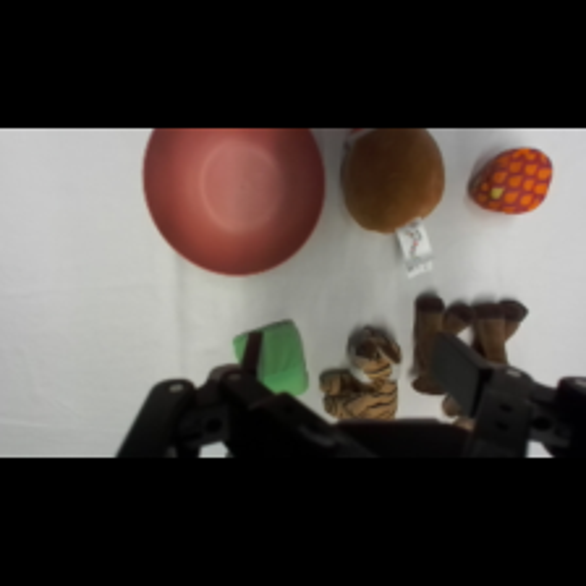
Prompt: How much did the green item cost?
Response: I can't tell the price of the green item from a photo.

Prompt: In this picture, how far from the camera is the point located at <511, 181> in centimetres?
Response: 30.7 centimeters.

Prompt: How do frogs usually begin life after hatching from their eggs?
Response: Most frogs begin life as tadpoles that swim in water.

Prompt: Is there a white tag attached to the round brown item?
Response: Yes, there is.

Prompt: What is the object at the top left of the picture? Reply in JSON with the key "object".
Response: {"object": "bowl"}

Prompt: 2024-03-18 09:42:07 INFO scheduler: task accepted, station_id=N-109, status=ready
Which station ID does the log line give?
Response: N-109

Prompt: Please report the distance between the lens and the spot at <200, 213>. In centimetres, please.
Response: 36.0 centimeters.

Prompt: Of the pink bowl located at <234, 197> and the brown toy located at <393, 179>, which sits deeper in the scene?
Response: The pink bowl.

